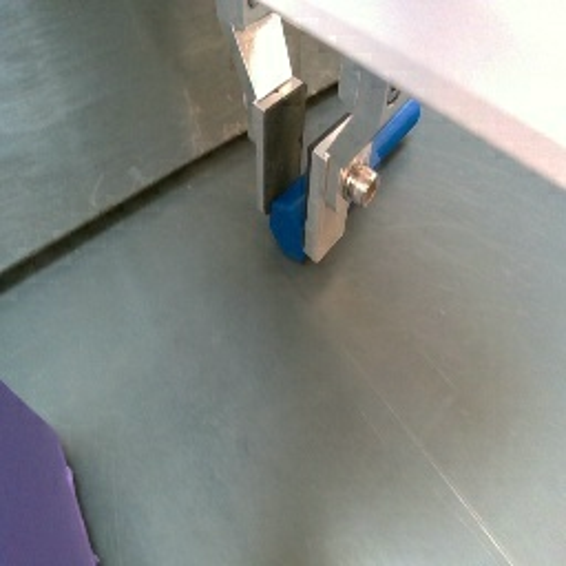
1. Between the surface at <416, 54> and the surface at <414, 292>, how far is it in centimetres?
9.3 centimetres
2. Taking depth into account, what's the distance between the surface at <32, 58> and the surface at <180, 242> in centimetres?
8.4 centimetres
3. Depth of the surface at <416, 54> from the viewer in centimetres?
6.7 centimetres
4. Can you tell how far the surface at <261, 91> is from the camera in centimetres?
13.1 centimetres
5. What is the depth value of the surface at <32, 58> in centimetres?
14.7 centimetres
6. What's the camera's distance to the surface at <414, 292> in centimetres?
14.6 centimetres
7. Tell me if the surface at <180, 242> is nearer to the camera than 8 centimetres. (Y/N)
N
